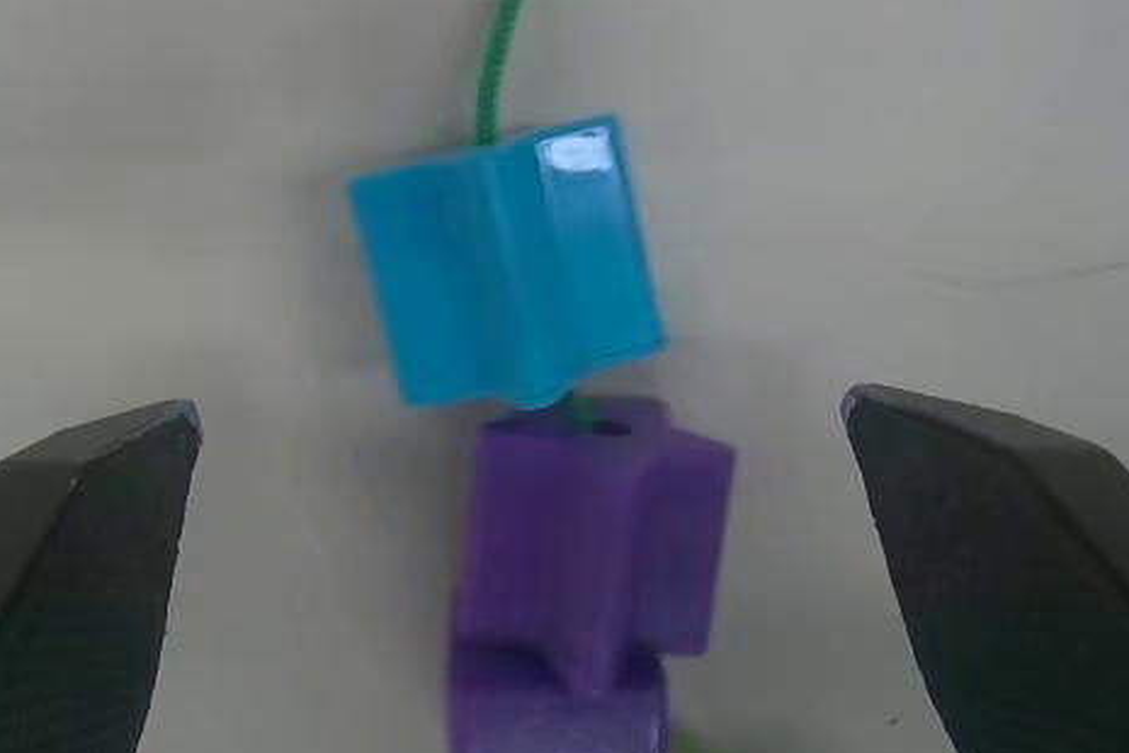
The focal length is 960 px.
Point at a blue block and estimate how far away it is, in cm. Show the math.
Position in the image: (503, 248)
Endpoints: (383, 308), (642, 244)
Span in the image = √((642 − 383)² + (308 − 244)²) = 267 px
Physical span ≈ 3.2 cm
Depth = focal length × physical span ÷ span in the image = 960 × 3.2 ÷ 267 = 11.5 cm
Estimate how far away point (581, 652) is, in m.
0.112
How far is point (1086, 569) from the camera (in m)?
0.065
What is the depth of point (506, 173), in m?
0.107
